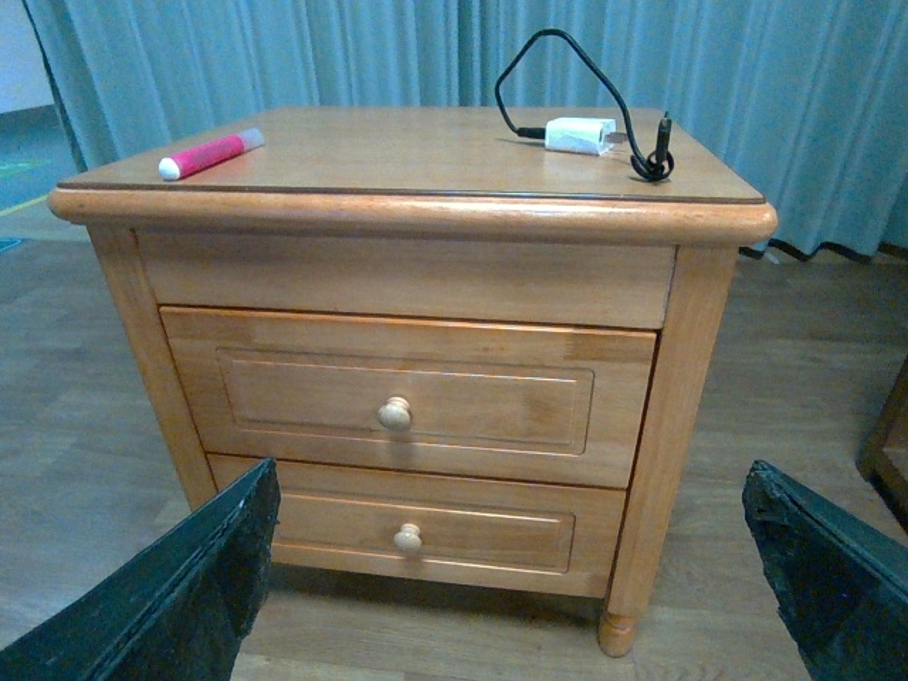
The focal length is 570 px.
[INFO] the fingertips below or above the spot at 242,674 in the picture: above
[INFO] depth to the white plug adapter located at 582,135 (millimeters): 440
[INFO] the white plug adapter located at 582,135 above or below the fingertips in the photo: above
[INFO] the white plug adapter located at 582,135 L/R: right
